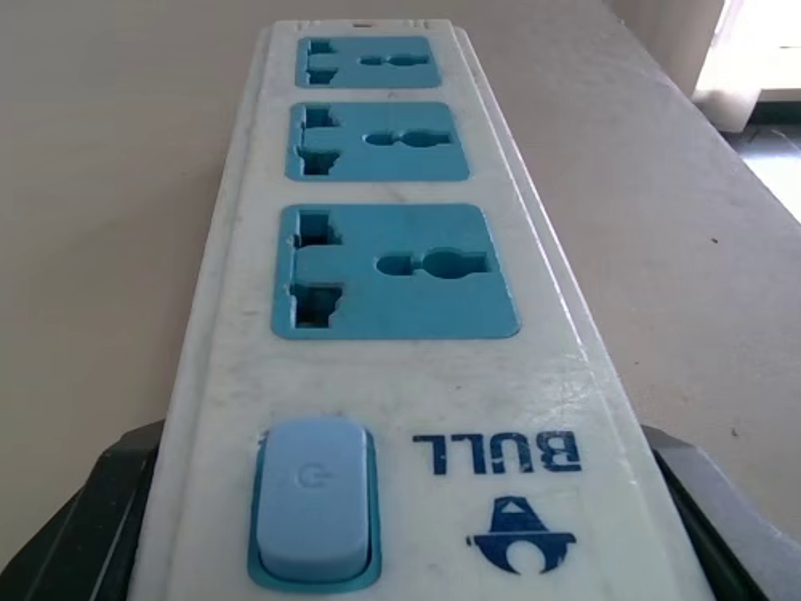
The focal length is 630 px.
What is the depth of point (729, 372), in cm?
12.8
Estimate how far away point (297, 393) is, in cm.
7.7
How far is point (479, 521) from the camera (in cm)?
6.3
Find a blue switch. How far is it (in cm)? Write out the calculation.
Pixel: (314, 505)
Edges: (255, 504), (375, 504)
Size in the image = 375 − 255 = 120 px
True size ≈ 1.2 cm
Distance = focal length × true size / size in the image = 630 × 1.2 / 120 = 6.3 cm
